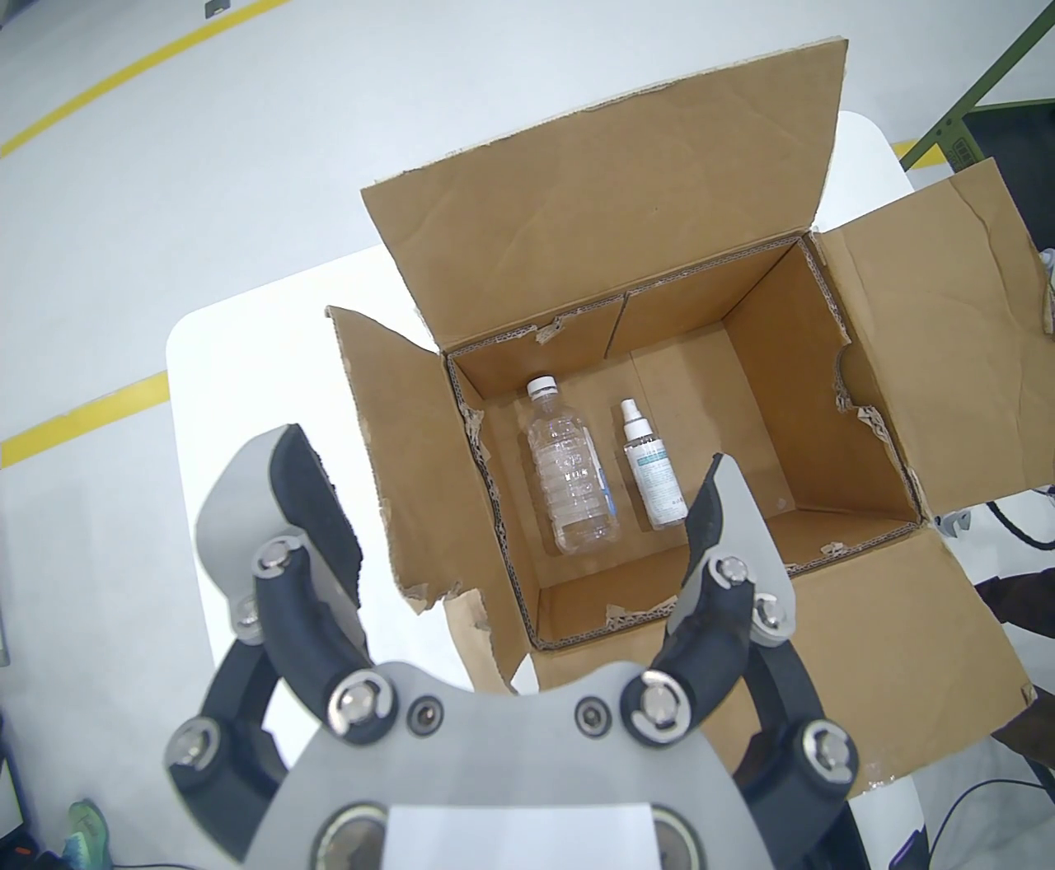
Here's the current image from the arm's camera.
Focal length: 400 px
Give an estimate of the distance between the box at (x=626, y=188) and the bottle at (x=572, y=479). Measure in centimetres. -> 24.8 cm
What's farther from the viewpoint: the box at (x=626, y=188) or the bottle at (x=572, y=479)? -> the bottle
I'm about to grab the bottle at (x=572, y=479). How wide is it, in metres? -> 0.066 m
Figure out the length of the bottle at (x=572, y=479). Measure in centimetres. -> 18.6 cm
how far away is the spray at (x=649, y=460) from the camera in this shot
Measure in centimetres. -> 39.4 cm
